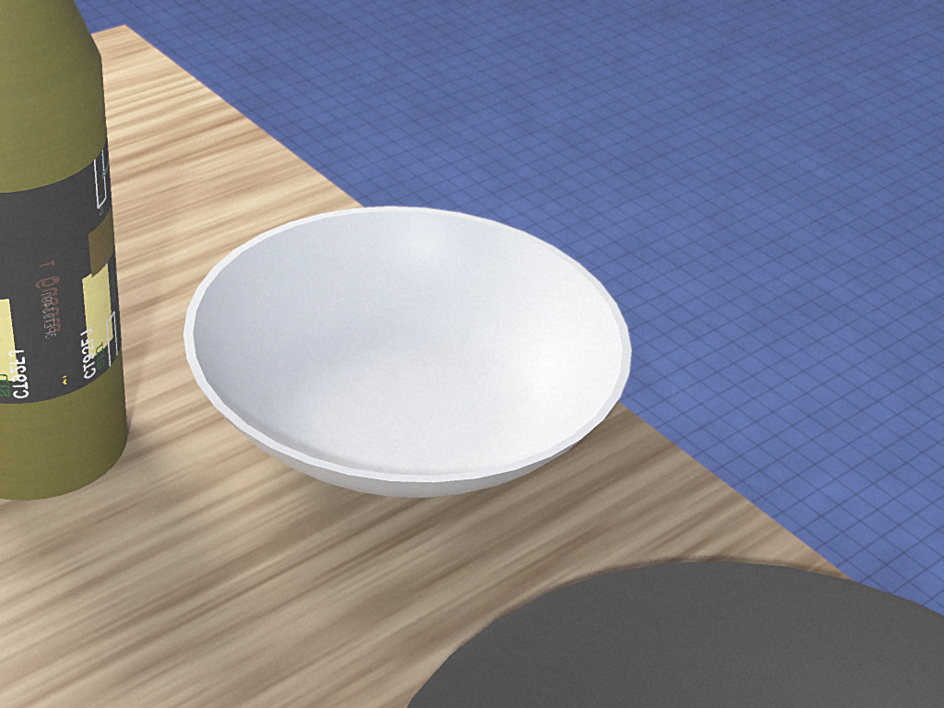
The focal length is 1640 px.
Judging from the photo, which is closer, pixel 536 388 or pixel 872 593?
pixel 872 593

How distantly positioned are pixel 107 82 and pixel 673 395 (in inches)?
47.51

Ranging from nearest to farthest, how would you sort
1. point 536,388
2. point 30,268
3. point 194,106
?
point 30,268 < point 536,388 < point 194,106

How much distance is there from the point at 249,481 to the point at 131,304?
0.344ft

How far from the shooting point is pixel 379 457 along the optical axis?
0.541 meters

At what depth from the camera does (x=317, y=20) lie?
2.497 m

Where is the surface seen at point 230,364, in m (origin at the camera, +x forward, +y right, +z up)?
(0.548, -0.081, -0.004)

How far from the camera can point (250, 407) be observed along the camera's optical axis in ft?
1.771

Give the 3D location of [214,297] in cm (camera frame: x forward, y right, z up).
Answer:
(55.6, -8.7, 1.9)

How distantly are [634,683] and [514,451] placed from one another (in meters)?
0.104

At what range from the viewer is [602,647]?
469 millimetres

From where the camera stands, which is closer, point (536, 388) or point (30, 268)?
point (30, 268)

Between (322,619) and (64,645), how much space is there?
74 millimetres

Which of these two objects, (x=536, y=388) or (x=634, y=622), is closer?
(x=634, y=622)

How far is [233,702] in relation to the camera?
1.515 ft

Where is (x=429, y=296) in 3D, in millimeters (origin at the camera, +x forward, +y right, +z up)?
(599, -16, 21)

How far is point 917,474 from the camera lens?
1.782m

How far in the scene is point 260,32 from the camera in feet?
8.047

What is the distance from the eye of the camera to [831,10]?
8.735 feet

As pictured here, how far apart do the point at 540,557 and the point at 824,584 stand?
0.088m

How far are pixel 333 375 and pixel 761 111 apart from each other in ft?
6.254

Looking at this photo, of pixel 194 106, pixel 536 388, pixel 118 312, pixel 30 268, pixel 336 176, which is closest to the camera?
pixel 30 268

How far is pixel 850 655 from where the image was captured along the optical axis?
47.5 centimetres
